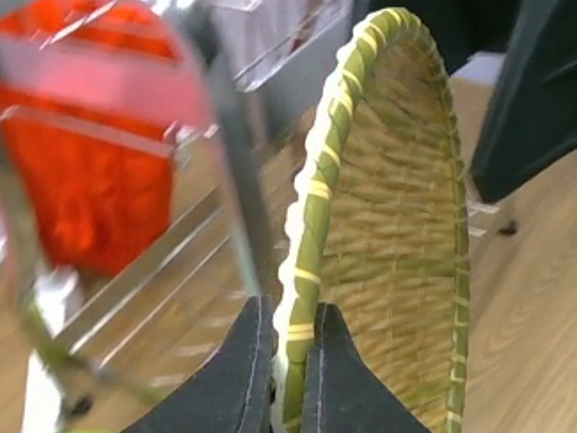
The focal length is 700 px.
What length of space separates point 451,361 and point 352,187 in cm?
10.2

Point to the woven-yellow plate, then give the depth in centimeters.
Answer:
(377,238), 18.4 centimeters

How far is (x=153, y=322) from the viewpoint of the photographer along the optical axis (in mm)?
702

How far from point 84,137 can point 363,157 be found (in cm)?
48.8

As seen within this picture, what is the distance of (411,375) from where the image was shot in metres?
0.221

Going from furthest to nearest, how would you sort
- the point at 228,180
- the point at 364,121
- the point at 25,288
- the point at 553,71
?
1. the point at 25,288
2. the point at 228,180
3. the point at 553,71
4. the point at 364,121

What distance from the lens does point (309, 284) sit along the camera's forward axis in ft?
0.389

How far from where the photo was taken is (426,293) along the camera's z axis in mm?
216

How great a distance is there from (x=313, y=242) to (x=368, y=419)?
0.043 metres

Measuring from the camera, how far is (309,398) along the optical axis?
3.58 inches

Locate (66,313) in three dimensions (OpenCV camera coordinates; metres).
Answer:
(-0.223, 0.098, 0.710)

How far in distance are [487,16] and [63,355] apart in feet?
1.503

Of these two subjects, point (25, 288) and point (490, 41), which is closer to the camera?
point (490, 41)

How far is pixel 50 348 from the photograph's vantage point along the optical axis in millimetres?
573

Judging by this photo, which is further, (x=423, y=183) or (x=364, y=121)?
(x=423, y=183)

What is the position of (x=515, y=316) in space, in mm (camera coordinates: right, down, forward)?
(214, 94, 641)

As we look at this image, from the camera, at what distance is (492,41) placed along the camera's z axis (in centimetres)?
27.5

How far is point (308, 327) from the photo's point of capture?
11.7 cm
